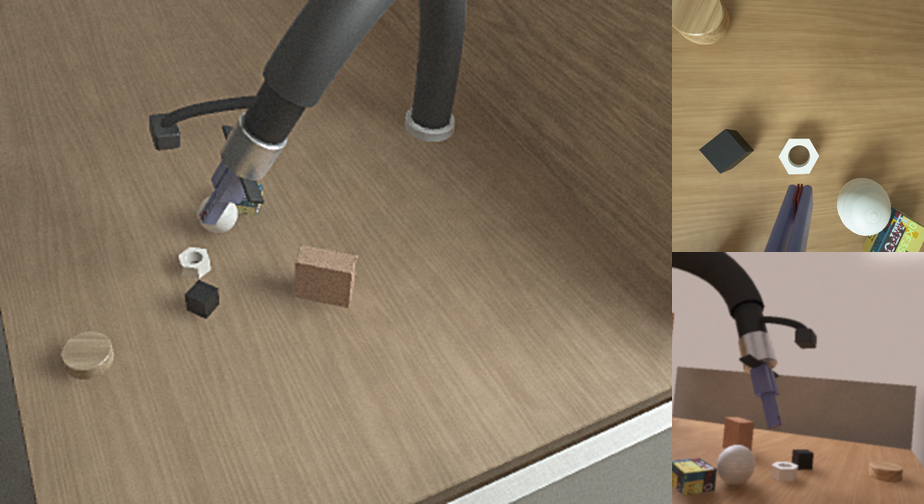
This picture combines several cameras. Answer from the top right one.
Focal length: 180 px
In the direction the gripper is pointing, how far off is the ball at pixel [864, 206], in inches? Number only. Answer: 1.1
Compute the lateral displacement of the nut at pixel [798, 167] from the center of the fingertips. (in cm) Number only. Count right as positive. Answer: -1.4
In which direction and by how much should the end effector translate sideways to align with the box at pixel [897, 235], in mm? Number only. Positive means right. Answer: +95
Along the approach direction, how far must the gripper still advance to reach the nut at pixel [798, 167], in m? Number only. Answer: 0.059
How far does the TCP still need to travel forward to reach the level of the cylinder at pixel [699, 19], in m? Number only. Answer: 0.106
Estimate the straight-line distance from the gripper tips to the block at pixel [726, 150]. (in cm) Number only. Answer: 9.5
